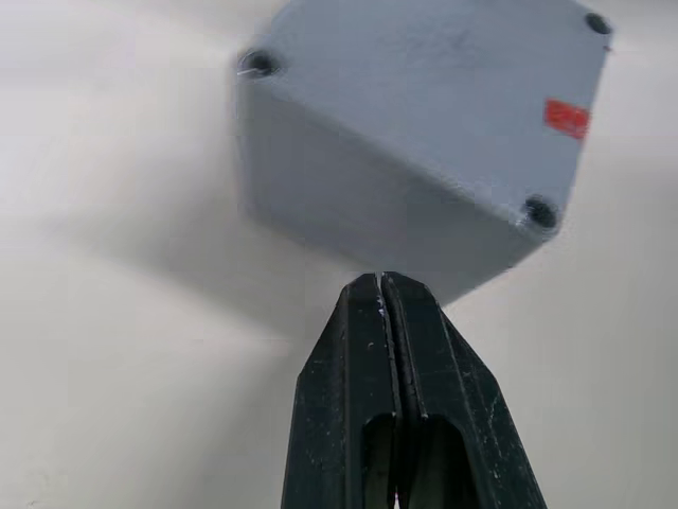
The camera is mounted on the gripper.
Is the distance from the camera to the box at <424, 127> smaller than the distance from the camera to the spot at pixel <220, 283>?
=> yes
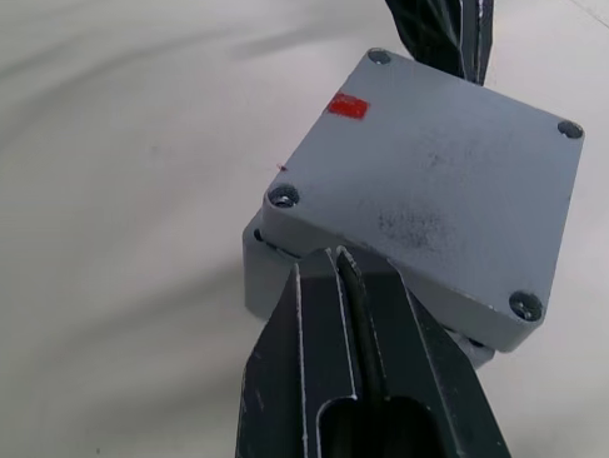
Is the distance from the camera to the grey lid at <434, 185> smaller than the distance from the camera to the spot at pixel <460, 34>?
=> yes
